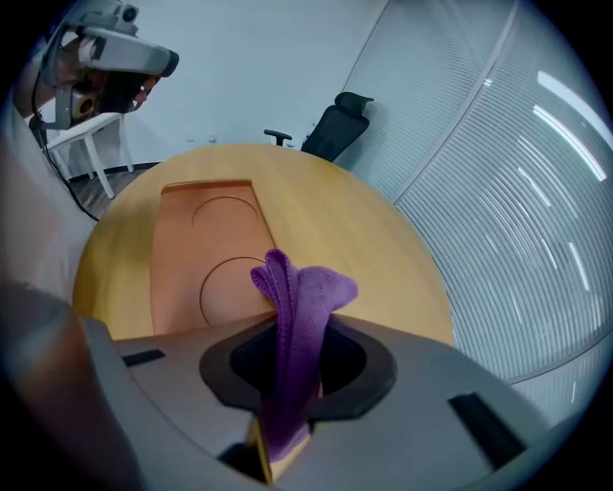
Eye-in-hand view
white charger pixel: no white charger visible
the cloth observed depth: 3.1 inches
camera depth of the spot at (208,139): 48.2 inches
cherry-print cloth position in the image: cherry-print cloth not found
